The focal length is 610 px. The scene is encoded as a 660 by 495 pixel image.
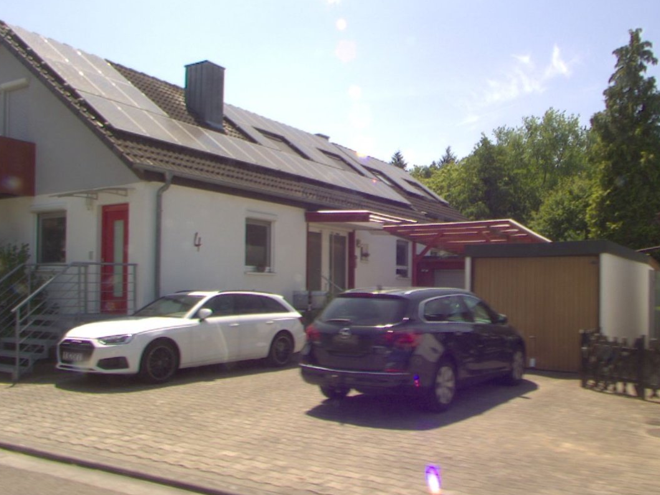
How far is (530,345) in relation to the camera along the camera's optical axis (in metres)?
11.5

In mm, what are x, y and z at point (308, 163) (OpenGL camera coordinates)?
(-600, 2463, -18944)

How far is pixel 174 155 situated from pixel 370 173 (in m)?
11.2

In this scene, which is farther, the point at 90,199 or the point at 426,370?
the point at 90,199

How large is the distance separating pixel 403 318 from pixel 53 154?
33.7 feet

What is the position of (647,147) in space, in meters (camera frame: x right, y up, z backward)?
(12.33, 3.73, -22.83)

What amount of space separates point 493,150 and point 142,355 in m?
74.5

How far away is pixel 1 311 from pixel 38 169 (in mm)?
3281

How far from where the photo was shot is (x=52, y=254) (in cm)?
1434

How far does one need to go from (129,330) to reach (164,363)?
74 cm

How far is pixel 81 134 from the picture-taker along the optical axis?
13.6m

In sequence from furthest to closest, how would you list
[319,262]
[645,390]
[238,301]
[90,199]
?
[319,262] > [90,199] > [238,301] > [645,390]

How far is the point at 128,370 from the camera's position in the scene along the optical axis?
943 centimetres

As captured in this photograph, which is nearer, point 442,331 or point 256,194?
point 442,331

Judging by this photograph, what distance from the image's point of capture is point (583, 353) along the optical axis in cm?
1096

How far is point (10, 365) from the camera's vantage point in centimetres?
1052

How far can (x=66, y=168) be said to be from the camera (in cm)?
1383

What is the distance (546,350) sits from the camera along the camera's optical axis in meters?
11.3

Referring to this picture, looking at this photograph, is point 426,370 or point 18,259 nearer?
point 426,370

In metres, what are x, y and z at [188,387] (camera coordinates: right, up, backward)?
(-2.03, -1.97, -9.11)

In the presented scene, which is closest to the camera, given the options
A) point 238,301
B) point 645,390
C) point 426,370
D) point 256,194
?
point 426,370

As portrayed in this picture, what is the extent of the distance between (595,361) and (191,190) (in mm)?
8620

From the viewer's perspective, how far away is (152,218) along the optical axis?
40.7ft
